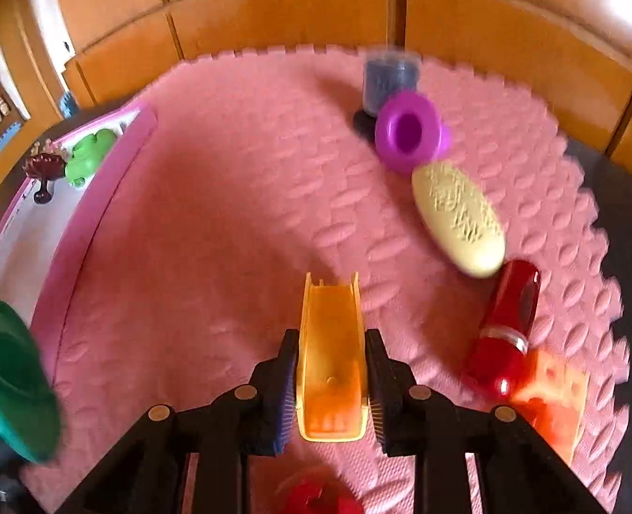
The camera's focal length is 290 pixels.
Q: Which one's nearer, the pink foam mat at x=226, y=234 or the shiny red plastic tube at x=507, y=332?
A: the shiny red plastic tube
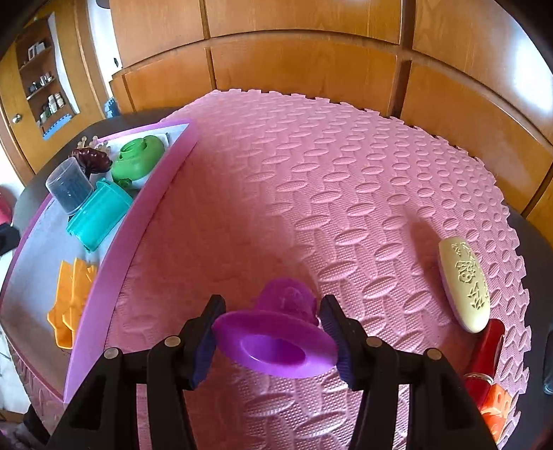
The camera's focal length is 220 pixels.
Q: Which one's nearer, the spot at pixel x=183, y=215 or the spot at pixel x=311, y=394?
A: the spot at pixel x=311, y=394
